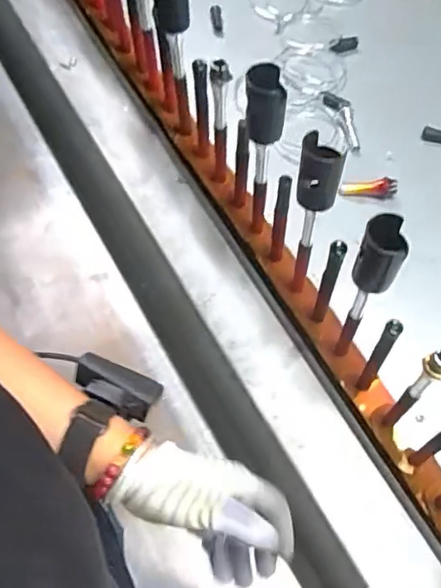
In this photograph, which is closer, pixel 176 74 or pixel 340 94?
pixel 176 74

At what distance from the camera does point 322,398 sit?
0.654m

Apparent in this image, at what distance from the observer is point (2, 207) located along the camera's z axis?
3.585 feet

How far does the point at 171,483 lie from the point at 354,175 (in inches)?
25.67

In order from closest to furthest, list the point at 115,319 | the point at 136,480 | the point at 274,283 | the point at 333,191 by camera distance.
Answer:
the point at 136,480 < the point at 333,191 < the point at 274,283 < the point at 115,319

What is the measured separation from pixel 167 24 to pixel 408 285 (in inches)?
18.11

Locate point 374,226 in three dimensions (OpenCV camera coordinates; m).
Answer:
(0.138, -0.055, 0.481)

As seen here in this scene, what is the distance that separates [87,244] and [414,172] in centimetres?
57.9

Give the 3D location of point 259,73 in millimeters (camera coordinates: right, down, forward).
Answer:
(42, -211, 578)

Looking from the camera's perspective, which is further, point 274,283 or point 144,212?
point 144,212

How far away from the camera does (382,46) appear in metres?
1.036

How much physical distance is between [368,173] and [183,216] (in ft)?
1.018

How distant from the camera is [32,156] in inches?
44.23

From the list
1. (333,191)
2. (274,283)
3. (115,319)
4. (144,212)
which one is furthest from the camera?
(115,319)

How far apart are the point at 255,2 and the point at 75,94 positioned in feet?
1.380

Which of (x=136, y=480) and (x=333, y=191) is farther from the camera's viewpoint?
(x=333, y=191)

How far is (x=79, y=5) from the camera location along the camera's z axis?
104.3 centimetres

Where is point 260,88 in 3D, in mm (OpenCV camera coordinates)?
(43, -194, 567)

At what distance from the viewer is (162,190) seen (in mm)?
840

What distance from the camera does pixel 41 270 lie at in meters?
0.994

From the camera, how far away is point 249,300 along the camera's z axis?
733mm

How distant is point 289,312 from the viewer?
702 millimetres

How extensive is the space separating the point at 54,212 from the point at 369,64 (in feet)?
2.058
